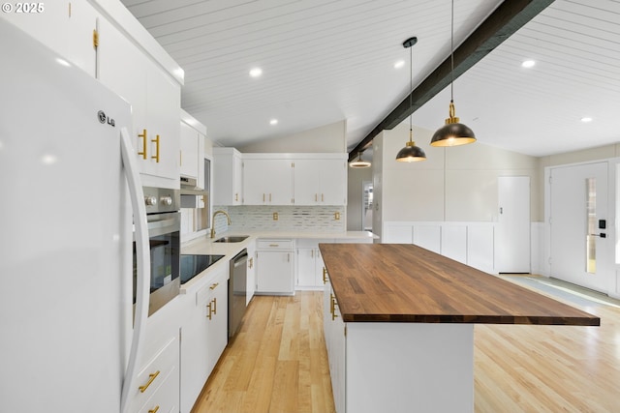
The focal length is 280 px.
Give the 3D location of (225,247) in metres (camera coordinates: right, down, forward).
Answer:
(-0.90, 0.43, 3.04)

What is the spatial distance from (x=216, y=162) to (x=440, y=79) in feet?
10.3

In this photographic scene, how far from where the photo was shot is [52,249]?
531mm

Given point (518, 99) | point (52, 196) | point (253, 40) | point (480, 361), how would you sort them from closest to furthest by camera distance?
point (52, 196) → point (253, 40) → point (480, 361) → point (518, 99)

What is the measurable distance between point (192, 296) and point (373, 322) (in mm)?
1136

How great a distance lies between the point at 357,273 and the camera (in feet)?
6.02

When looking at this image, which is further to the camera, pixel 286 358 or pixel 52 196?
pixel 286 358

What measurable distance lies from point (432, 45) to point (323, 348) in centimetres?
323

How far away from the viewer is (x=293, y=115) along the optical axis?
3973mm

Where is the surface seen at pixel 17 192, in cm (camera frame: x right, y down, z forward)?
(-48, -2, 47)

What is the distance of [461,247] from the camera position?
5.49m

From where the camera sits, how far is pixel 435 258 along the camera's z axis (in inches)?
92.6

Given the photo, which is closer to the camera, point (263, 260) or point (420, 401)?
point (420, 401)

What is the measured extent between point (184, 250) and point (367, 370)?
2133mm

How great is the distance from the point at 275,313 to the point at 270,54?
2.85m

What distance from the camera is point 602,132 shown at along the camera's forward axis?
390cm

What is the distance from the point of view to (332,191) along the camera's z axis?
4523mm

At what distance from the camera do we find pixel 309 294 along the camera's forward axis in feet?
14.0

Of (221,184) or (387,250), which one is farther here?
(221,184)

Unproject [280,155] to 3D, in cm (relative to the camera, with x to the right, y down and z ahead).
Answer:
(-47, -81, 450)

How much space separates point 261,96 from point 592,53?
10.2ft

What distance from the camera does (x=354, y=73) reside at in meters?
3.11

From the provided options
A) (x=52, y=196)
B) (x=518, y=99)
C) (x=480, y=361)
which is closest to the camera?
(x=52, y=196)
